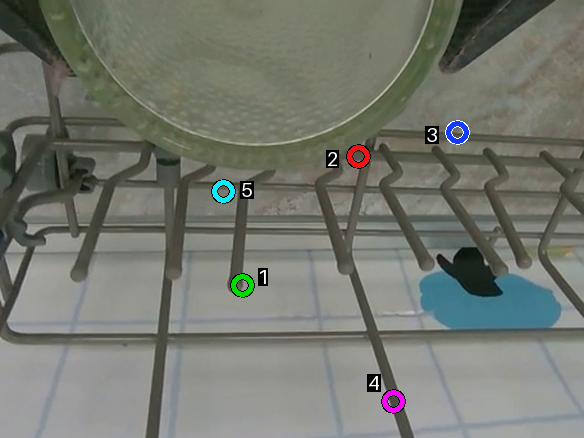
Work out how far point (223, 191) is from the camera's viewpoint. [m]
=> 0.28 metres.
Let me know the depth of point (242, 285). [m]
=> 0.28 metres.
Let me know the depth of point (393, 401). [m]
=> 0.24 metres.
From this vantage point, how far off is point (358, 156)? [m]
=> 0.27 metres.
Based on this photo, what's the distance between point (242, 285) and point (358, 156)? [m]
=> 0.09 metres.
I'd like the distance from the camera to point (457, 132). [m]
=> 0.27 metres.
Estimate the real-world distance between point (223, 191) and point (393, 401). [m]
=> 0.14 metres.
